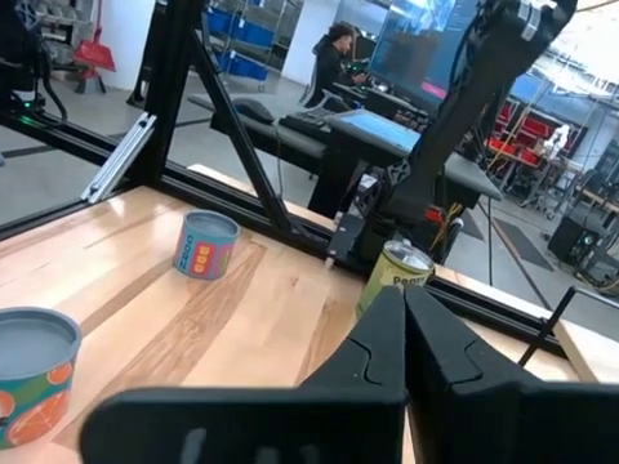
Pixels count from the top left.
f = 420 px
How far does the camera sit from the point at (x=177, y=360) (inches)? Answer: 15.0 inches
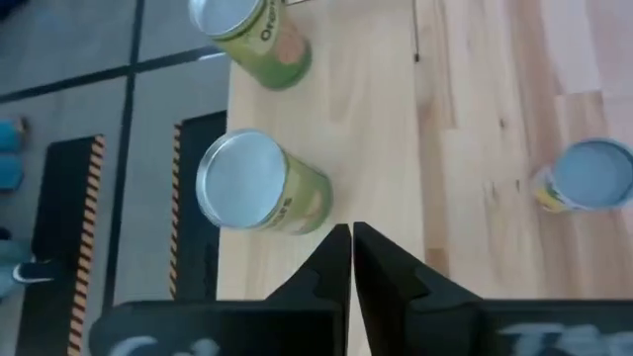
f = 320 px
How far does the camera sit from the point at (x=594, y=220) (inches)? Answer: 13.1 inches
